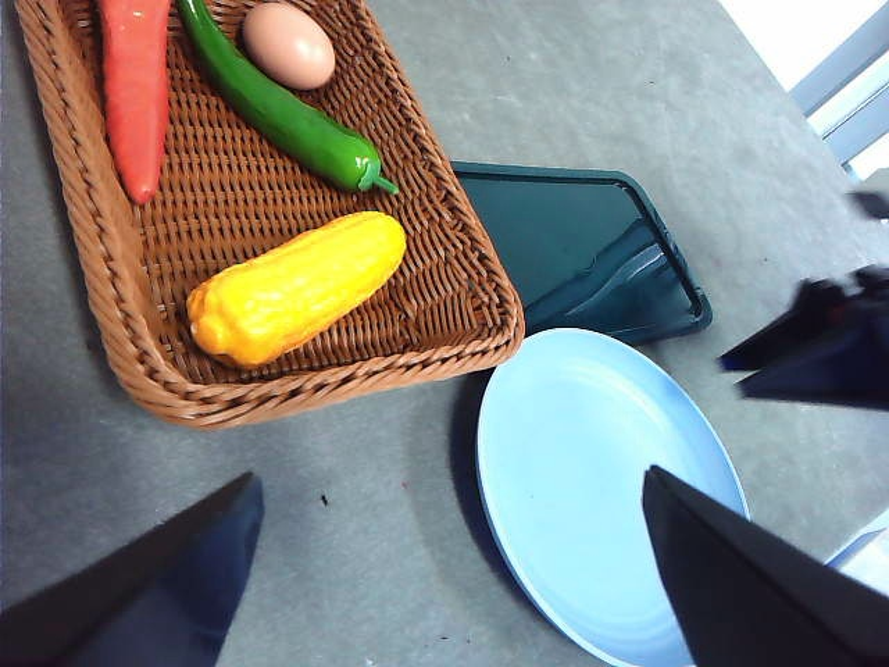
Of the tan egg and the brown wicker basket, the one farther from the camera is the tan egg.
The real-world width of the corn is close to 4.3 cm.
The direct distance between the green pepper @ (279,111) and the brown wicker basket @ (82,224) works out to 15.4 cm.
The red-orange carrot is at a depth of 31.0 cm.
